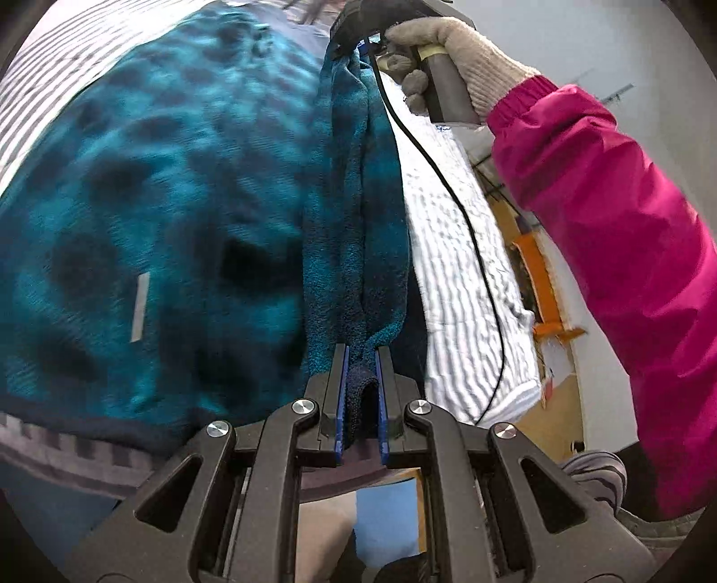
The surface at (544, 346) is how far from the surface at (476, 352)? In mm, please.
1837 mm
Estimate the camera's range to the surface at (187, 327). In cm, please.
10.7 cm
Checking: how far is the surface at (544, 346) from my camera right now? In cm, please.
163.2 cm
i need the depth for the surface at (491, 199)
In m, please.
2.024 m
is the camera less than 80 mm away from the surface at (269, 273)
nope
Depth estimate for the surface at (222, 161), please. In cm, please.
14.7 cm
